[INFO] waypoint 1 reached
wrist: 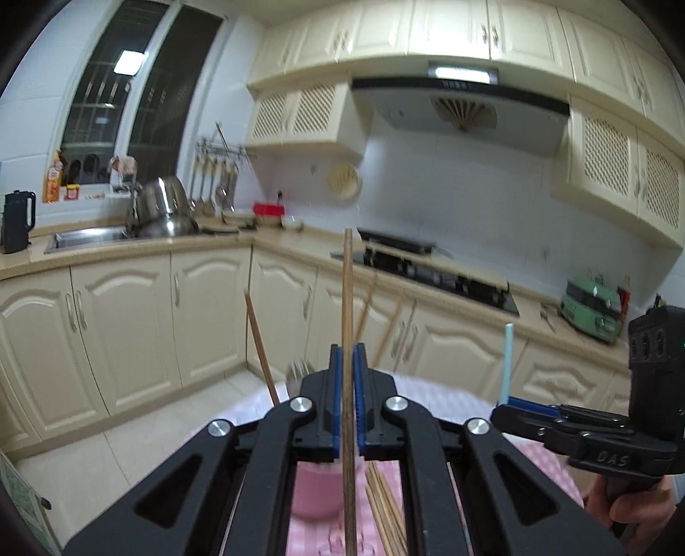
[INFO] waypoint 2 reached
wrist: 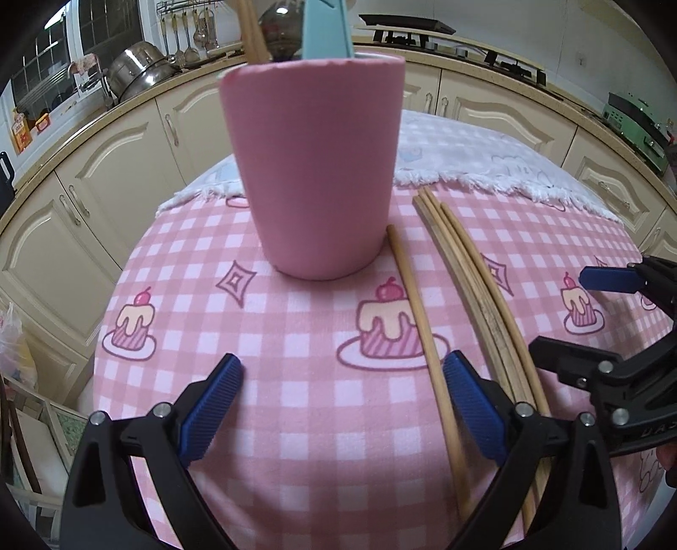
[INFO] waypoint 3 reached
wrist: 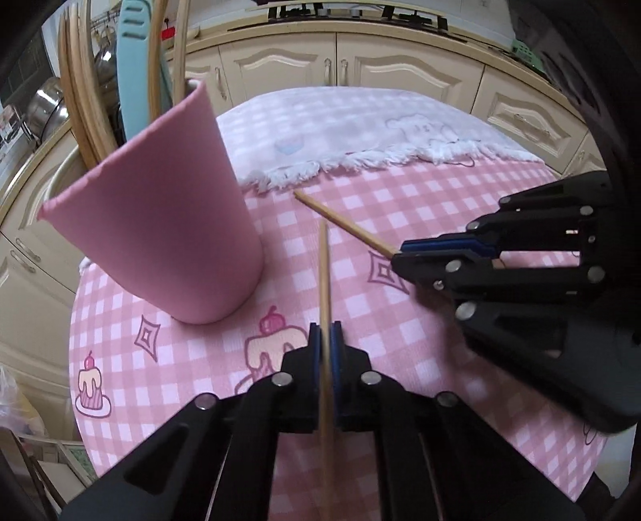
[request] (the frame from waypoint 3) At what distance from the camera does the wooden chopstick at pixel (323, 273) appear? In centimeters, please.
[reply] ~14.1 centimetres
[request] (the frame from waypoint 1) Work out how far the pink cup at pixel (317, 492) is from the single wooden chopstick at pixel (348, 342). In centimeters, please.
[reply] ~16.1 centimetres
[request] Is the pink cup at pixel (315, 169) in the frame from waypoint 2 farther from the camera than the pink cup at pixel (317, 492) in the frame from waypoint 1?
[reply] no
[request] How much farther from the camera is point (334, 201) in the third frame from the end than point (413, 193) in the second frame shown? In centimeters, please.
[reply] 140.4 centimetres
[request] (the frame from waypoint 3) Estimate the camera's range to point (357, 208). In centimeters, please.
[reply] ~16.7 centimetres
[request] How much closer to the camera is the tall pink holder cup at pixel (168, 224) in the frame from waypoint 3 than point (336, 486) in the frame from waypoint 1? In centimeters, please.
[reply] 10.5 centimetres
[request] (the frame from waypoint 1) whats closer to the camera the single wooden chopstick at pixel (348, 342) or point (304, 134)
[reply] the single wooden chopstick at pixel (348, 342)
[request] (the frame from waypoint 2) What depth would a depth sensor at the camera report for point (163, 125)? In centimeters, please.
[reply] ~64.3 centimetres
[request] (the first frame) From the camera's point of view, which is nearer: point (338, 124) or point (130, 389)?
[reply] point (130, 389)
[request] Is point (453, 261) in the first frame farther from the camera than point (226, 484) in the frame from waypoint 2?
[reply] yes
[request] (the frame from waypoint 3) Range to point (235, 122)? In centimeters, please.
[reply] ~23.6 centimetres
